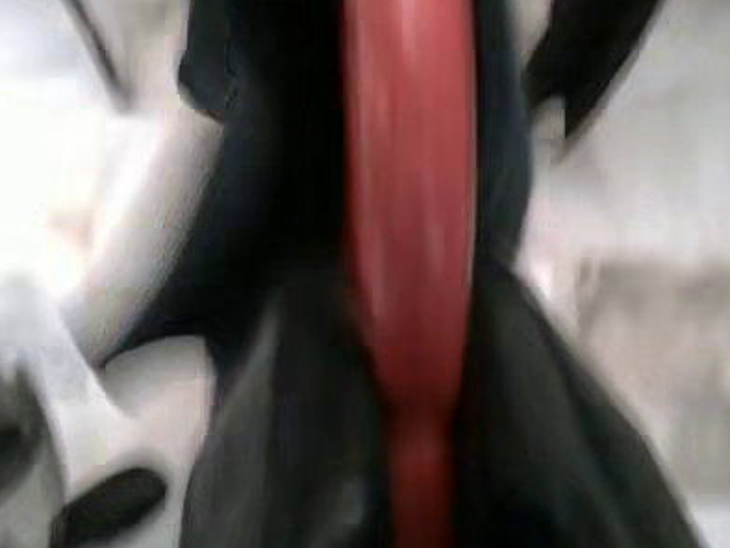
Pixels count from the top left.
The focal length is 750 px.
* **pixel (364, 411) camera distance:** 7 centimetres
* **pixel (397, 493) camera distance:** 7 centimetres
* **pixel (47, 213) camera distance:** 94 centimetres
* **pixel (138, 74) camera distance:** 106 centimetres
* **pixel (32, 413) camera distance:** 35 centimetres
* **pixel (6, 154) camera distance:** 98 centimetres
